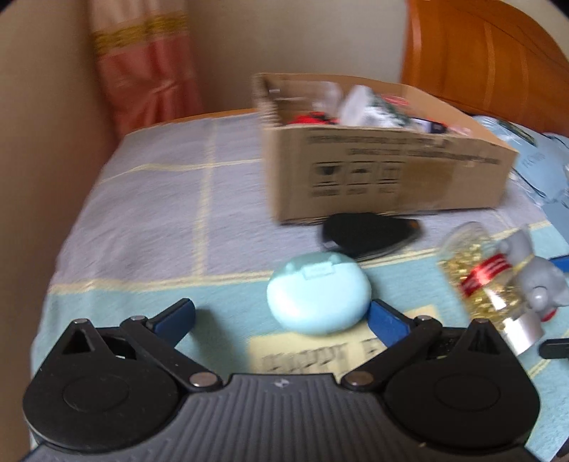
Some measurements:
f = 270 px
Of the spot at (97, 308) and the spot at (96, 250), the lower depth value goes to the spot at (97, 308).
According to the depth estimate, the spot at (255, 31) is 67.4 centimeters from the camera.
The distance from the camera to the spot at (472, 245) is 14.1 centimeters.
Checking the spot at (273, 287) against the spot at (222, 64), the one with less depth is the spot at (273, 287).
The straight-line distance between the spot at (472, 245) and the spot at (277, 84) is 32.4 centimeters.
